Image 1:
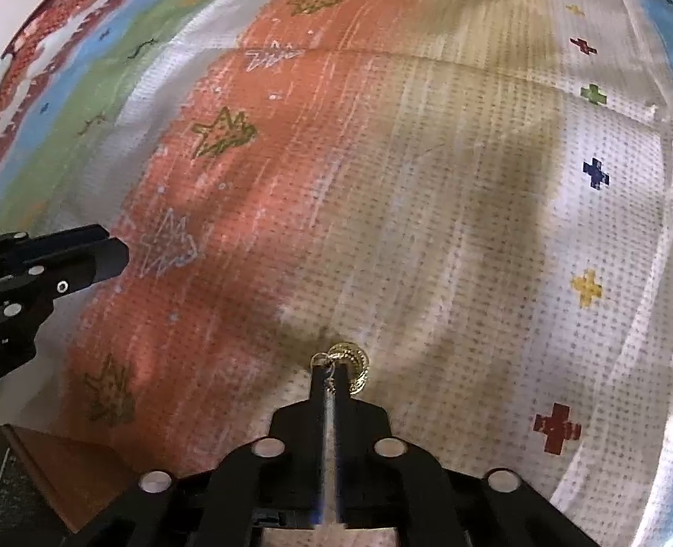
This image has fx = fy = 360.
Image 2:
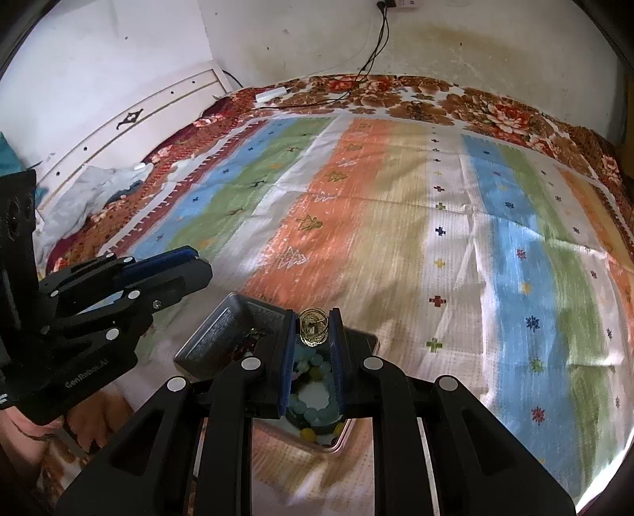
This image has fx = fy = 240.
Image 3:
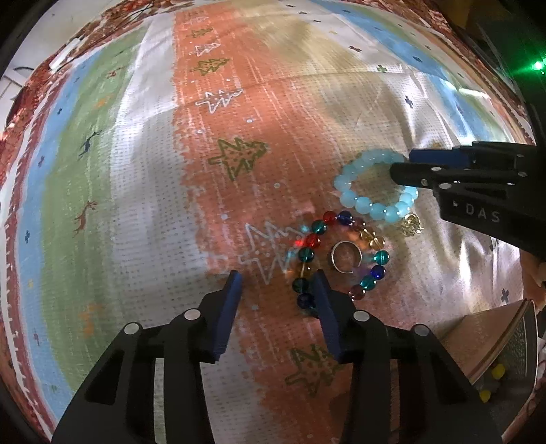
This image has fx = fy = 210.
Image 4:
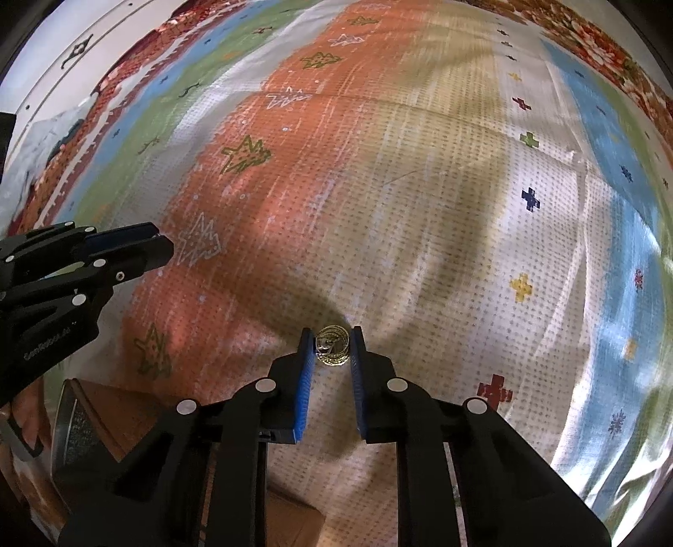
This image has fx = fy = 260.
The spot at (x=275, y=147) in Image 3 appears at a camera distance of 5.6 in.
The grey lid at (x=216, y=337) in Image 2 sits 8.0 in from the camera.
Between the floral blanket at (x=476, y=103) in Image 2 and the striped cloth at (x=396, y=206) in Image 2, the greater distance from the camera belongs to the floral blanket.
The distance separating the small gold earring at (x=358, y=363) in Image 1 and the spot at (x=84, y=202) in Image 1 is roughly 7.7 in.
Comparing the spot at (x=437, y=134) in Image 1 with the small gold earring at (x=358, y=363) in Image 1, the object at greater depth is the spot at (x=437, y=134) in Image 1.
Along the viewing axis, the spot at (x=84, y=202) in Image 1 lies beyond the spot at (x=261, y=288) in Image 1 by 1.5 in.
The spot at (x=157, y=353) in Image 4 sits 5.3 in from the camera.
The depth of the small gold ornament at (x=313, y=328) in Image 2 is 4.8 in.
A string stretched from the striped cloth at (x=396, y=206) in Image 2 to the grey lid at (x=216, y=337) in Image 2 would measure 12.2 in.
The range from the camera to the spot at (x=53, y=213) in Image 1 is 7.5 in.
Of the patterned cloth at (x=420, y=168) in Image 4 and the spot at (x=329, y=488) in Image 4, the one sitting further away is the patterned cloth at (x=420, y=168) in Image 4.
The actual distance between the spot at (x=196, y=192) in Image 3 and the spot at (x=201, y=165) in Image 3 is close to 0.8 in.
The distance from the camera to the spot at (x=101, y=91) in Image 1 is 9.1 in.
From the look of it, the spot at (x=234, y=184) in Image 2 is 18.7 in from the camera.
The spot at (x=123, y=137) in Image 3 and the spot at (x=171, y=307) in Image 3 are 6.0 in apart.
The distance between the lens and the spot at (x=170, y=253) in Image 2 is 5.4 in.
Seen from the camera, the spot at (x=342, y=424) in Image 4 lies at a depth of 4.3 in.
